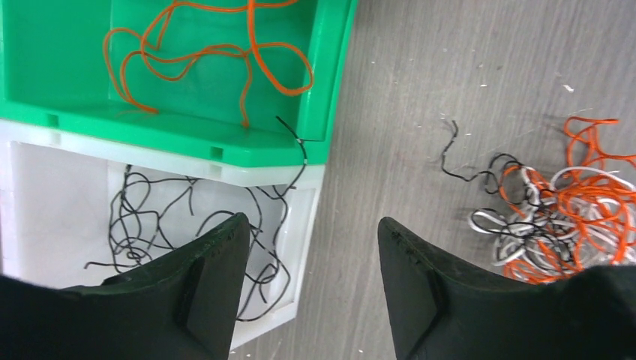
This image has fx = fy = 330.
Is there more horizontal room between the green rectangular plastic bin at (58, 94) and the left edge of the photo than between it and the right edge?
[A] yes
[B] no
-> [B]
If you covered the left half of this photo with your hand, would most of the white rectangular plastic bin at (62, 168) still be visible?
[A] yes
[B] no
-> [B]
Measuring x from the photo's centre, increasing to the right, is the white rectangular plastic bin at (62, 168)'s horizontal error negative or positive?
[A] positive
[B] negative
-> [B]
